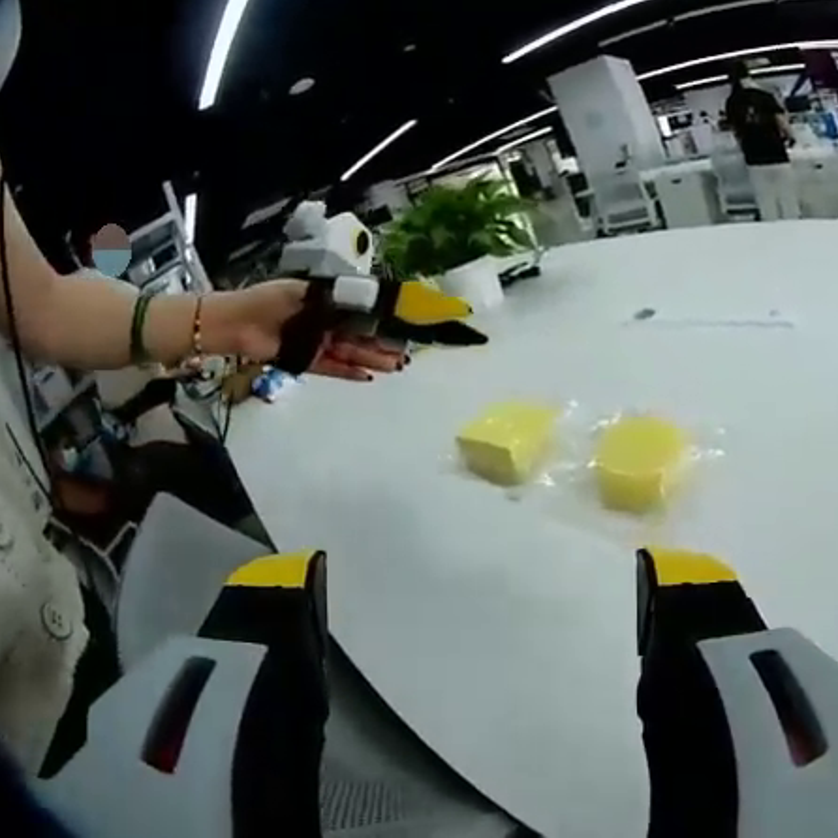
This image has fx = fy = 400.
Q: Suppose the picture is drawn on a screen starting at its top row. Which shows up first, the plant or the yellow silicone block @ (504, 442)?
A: the plant
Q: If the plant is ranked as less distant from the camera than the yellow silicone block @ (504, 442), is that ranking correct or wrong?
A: wrong
